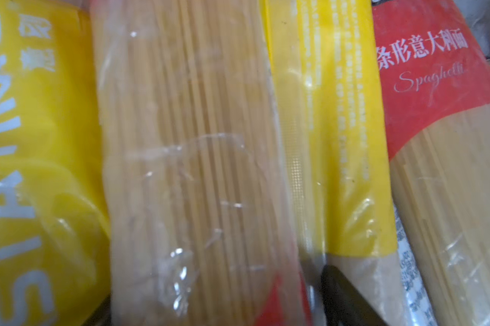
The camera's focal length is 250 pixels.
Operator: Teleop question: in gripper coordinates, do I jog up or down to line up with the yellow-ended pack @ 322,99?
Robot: You'd move up.
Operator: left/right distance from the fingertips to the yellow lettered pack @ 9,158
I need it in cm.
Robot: From here, 7.0 centimetres left.
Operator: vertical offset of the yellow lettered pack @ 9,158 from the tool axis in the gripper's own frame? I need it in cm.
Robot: Go 4.8 centimetres up.
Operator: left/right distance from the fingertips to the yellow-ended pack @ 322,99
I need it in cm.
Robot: From here, 3.2 centimetres right.
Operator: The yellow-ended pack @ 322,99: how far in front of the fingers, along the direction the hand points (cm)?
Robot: 2.6 centimetres along the approach axis.
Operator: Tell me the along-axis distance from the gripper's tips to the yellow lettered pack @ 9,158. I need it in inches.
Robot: Around 0.3 inches forward.
